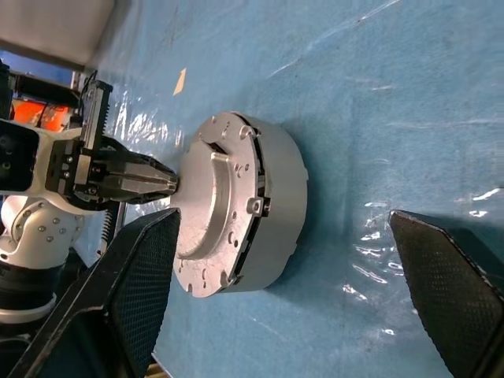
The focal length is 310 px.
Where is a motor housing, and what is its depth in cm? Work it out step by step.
Pixel: (279, 185)
Opposite edges: (215, 293), (261, 121)
Size in the image = sqrt((261 - 215)^2 + (293 - 121)^2) = 178 px
Actual size: about 8.3 cm
Depth = focal length * actual size / size in the image = 310 * 8.3 / 178 = 14.5 cm
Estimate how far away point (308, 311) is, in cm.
14.6
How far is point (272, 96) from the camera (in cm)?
18.5
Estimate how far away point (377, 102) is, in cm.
12.7
